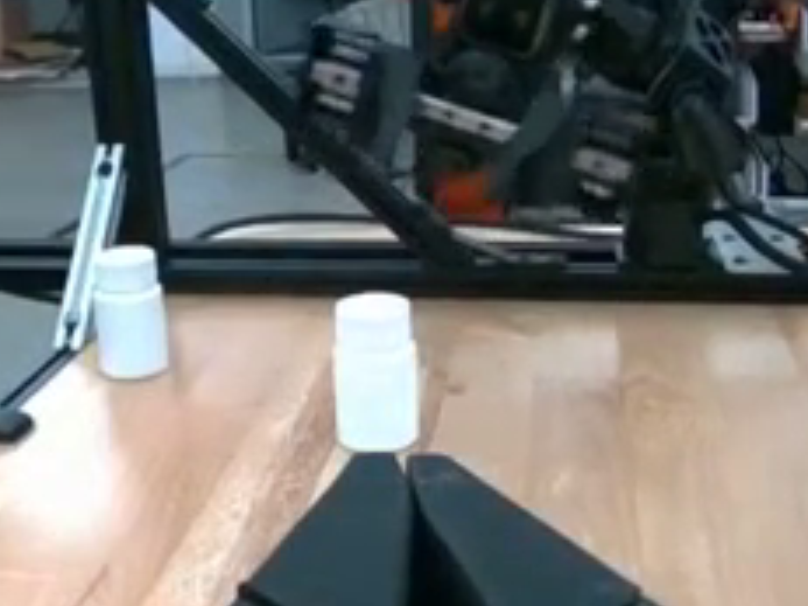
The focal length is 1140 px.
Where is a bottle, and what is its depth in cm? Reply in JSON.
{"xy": [127, 295], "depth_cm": 63.2}
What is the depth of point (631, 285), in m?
0.709
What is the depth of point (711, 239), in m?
0.729
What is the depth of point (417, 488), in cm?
9.5
